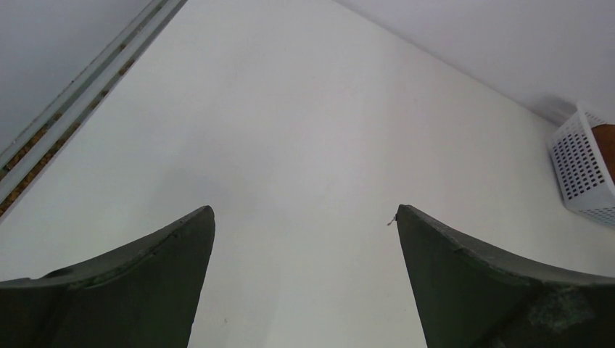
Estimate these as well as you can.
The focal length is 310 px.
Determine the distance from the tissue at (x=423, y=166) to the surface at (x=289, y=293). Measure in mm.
This image doesn't seem to have a tissue in it.

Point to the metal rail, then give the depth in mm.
(x=72, y=94), 397 millimeters

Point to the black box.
No black box in view, so I can't say.

